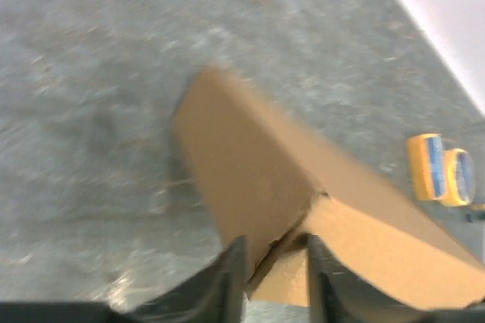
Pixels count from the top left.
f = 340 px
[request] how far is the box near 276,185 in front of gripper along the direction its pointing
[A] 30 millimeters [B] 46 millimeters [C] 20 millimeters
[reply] [A]
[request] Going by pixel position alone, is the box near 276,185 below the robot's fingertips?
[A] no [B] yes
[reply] [A]
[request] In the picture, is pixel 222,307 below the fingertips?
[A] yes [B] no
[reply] [A]
